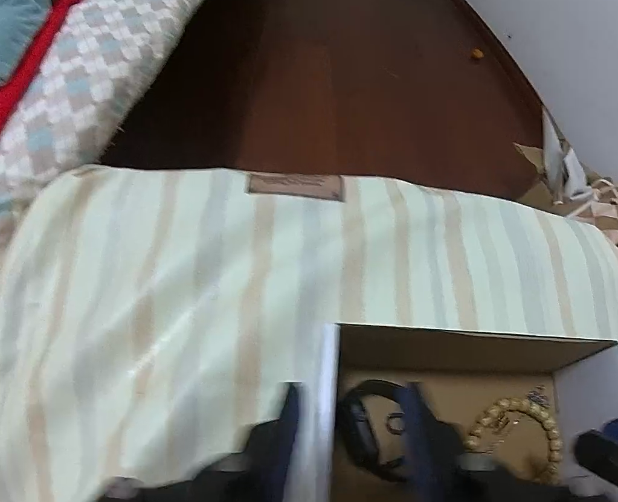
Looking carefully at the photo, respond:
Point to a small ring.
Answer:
[395,422]

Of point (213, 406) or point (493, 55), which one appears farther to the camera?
point (493, 55)

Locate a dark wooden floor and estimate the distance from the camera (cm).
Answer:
(334, 85), 108.8 cm

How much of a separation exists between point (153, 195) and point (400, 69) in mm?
1170

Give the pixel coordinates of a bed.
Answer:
[45, 67]

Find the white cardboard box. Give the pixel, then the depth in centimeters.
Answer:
(321, 430), 13.4 centimeters

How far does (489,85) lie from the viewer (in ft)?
3.955

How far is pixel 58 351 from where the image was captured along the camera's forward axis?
0.665ft

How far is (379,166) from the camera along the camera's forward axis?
91.8cm

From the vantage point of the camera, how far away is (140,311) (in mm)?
221

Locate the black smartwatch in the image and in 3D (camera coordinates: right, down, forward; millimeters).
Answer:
[363,438], at (26, 92, 165)

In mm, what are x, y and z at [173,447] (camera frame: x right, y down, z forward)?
(-78, 105, 174)

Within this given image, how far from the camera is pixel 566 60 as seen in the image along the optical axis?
0.894 metres

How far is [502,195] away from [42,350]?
1.030m

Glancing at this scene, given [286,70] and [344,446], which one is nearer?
[344,446]

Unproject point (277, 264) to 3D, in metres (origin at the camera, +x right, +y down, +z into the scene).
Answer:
(-0.021, 0.009, 0.243)

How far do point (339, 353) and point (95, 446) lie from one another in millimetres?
159

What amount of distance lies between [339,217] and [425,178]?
71.8 cm

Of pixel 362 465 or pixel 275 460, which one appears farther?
pixel 362 465

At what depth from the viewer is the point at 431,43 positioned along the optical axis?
1328 millimetres

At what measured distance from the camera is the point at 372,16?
141.8 centimetres

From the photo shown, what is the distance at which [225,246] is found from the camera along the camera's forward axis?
24.9cm
